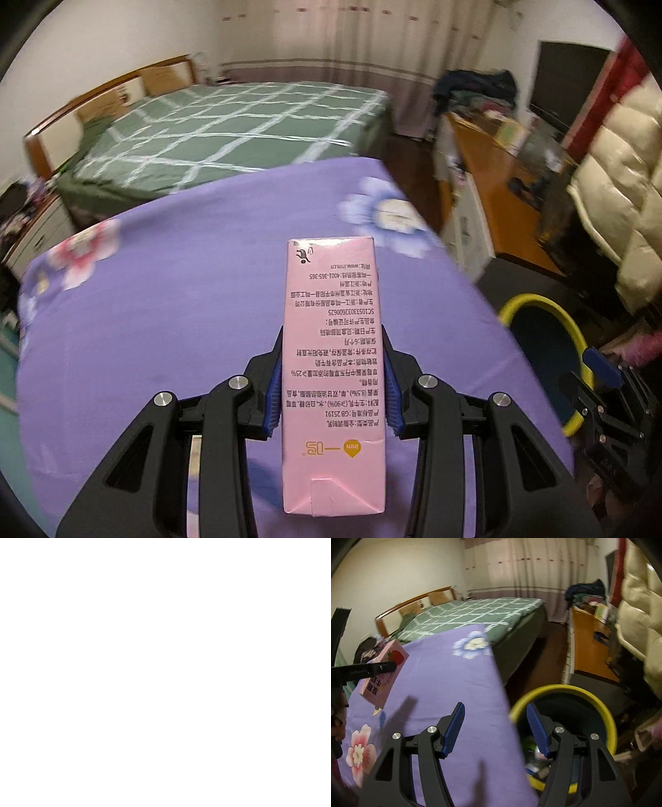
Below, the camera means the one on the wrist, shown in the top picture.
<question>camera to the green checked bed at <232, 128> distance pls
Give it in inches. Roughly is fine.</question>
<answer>39in</answer>
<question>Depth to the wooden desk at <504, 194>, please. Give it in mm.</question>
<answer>761mm</answer>
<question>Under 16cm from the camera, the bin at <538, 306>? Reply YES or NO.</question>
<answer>NO</answer>
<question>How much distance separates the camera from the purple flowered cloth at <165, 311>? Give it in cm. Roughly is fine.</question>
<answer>22cm</answer>
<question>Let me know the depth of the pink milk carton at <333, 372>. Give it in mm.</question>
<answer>89mm</answer>
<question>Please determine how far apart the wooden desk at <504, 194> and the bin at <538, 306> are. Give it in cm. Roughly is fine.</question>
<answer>65cm</answer>
